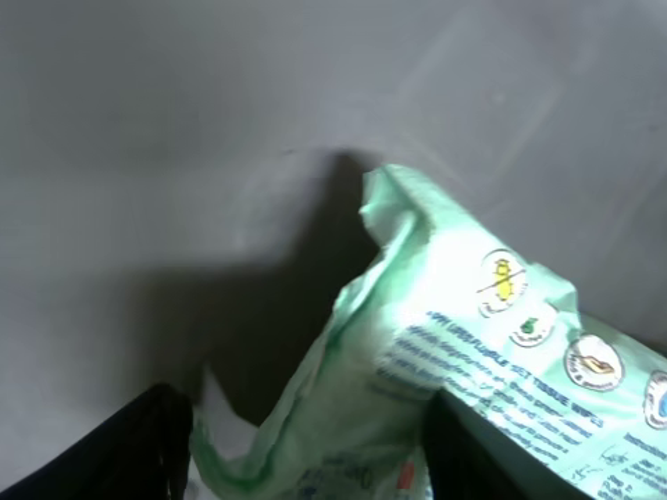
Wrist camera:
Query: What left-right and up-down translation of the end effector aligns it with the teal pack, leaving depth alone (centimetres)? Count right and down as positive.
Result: +2.8, -2.6
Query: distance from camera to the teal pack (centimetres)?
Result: 8.0
